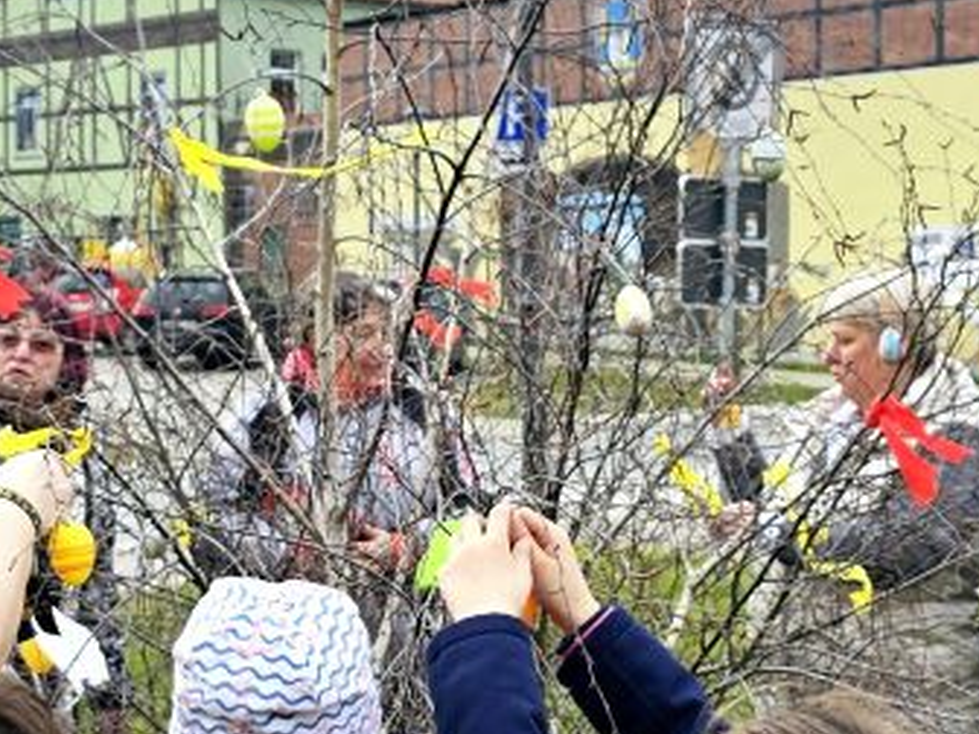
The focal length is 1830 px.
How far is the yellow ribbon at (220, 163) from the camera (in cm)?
214.8
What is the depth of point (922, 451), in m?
2.166
